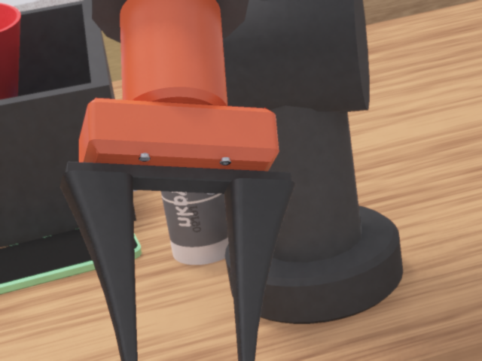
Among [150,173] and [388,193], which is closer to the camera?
[150,173]

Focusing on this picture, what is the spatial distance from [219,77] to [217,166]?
4.0 centimetres

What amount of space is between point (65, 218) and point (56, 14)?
0.303m

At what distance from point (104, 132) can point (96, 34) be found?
0.610m

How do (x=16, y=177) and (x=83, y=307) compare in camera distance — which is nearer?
(x=83, y=307)

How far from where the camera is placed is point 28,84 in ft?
3.974

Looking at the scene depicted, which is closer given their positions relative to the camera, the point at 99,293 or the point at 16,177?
the point at 99,293

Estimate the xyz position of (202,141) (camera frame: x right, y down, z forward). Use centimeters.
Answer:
(-1.6, -1.6, 48.5)

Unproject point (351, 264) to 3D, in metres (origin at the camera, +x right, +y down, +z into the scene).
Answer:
(0.073, 0.055, 0.775)

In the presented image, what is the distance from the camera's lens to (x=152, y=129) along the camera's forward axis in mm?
482

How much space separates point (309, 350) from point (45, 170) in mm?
303

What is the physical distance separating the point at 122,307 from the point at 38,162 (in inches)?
19.78

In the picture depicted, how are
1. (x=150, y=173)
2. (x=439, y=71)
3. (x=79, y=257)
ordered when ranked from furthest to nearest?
(x=439, y=71) > (x=79, y=257) > (x=150, y=173)

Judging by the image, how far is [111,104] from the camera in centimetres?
48.3

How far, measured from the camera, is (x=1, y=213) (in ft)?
3.130

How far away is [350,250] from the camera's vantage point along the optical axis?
2.604ft

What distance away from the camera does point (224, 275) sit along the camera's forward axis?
86.2cm

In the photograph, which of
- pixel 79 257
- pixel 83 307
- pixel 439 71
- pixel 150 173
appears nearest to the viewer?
pixel 150 173

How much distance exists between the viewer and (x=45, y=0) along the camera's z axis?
18.025 feet

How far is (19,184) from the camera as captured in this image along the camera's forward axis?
3.107 ft

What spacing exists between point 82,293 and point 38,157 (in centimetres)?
13.3

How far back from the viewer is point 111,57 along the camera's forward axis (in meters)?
3.422

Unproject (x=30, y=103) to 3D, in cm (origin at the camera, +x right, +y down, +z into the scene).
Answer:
(-16.5, -6.1, 92.3)
